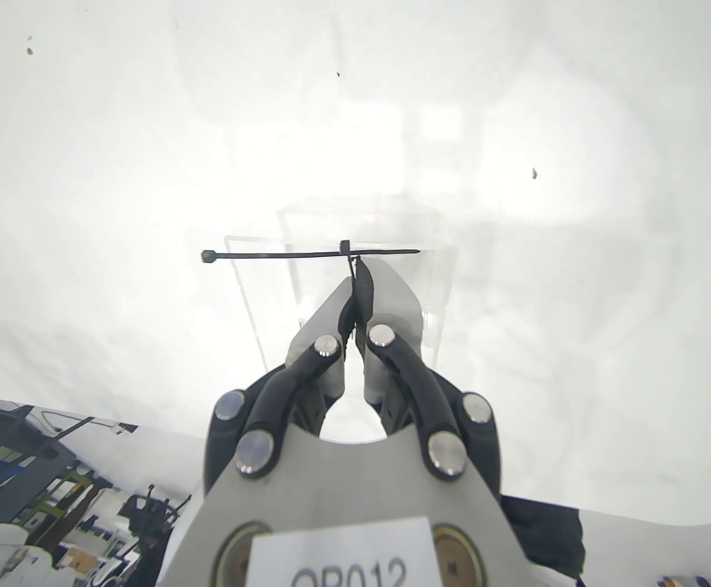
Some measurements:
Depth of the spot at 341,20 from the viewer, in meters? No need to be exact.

The depth is 0.09 meters.

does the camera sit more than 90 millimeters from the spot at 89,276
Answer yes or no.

Yes.

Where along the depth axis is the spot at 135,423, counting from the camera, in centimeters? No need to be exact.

Around 32 centimeters.

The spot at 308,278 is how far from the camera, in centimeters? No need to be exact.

About 16 centimeters.

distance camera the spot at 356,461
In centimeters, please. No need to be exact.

I'd say 6 centimeters.

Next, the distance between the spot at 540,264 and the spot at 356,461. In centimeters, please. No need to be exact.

Somewhere around 12 centimeters.

